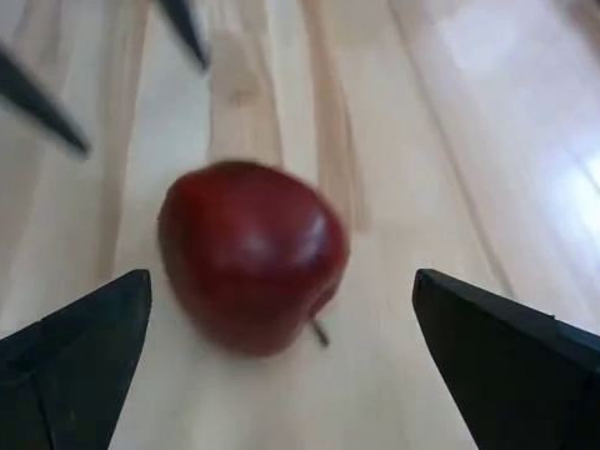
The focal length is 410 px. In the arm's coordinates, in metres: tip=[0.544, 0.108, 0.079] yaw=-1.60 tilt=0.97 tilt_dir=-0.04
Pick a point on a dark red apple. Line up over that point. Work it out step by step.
Dark red apple: pixel (254, 249)
Where the gripper would land: (282, 343)
Error right in the picture ≈ -0.011 m
Error up in the picture ≈ 0.022 m
Picture right, in the arm's axes = (cos(yaw), sin(yaw)) = (cos(-1.60), sin(-1.60)) = (-0.029, -1.000)
Picture up, in the arm's axes = (-sin(yaw), cos(yaw)) = (1.000, -0.029)
Move = error right · picture right + error up · picture up = -0.011 · (-0.029, -1.000) + 0.022 · (1.000, -0.029) = (0.022, 0.010) m
Target = tip + move = (0.544, 0.108) + (0.022, 0.010) = (0.566, 0.118) m
Length of the move = √(0.022² + 0.010²) = 0.024 m
Lined up already (within 0.02 m)? 0.024 ≥ 0.02, so no
